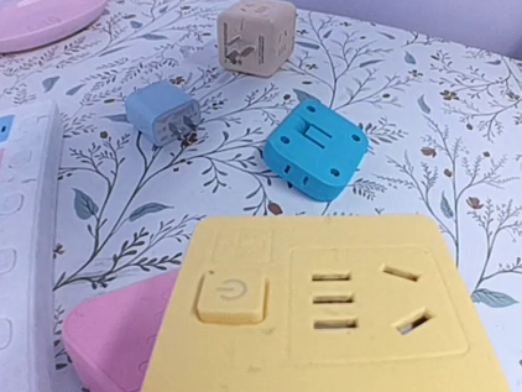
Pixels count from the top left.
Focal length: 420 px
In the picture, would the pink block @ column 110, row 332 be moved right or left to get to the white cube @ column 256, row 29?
right
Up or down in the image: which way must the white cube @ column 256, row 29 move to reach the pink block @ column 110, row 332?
down
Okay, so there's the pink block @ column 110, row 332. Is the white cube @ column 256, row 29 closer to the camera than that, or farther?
farther
